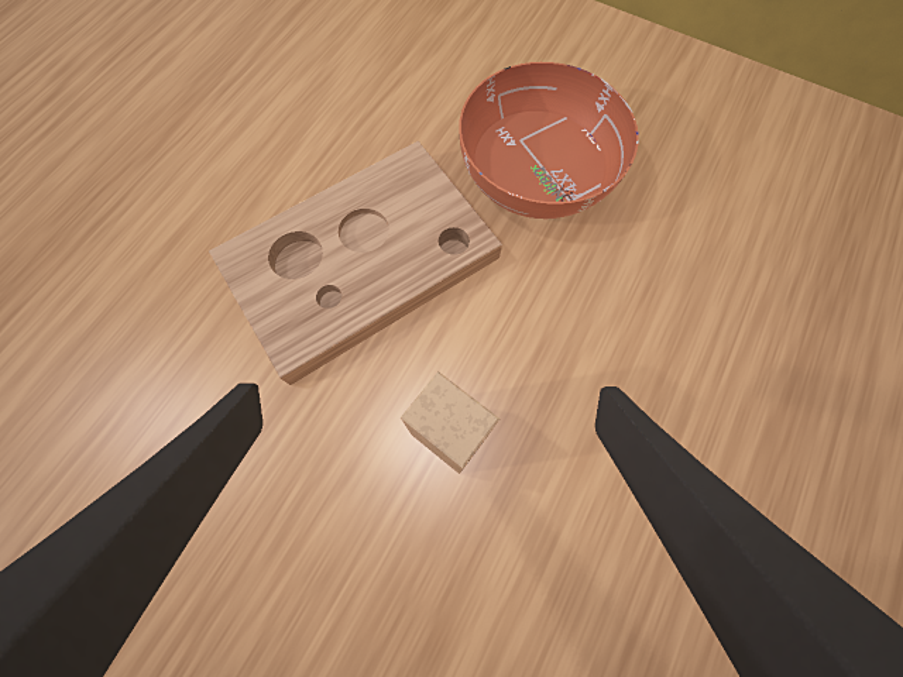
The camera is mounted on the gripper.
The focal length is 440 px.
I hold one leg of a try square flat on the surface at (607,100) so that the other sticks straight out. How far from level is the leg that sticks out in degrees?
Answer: 9 deg
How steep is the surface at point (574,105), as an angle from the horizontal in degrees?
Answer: 63 deg
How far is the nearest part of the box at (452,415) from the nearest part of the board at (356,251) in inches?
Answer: 1.8 inches
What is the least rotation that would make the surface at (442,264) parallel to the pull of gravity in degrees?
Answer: 90 deg
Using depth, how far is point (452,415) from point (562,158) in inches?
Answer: 6.8 inches
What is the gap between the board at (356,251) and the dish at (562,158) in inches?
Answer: 0.4 inches
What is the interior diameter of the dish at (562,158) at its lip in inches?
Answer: 3.6 inches
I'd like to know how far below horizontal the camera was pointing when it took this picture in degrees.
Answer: 71 deg
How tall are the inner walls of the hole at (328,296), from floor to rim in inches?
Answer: 0.3 inches
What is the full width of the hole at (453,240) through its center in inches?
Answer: 0.6 inches
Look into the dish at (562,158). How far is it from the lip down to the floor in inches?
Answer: 1.0 inches
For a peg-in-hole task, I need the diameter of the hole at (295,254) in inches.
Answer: 1.1 inches
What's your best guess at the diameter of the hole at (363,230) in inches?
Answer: 1.0 inches
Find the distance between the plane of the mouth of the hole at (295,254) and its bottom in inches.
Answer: 0.4 inches
